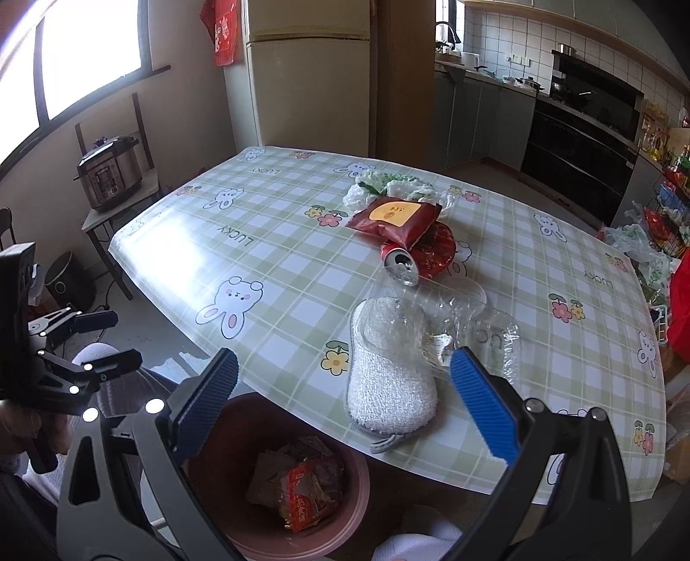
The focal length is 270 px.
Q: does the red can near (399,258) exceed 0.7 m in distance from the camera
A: no
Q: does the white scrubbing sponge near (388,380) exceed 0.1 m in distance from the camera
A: yes
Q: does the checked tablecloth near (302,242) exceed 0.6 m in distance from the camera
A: no
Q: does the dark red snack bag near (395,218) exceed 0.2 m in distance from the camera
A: yes
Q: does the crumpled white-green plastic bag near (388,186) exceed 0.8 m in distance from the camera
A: no
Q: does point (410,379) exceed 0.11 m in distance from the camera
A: yes
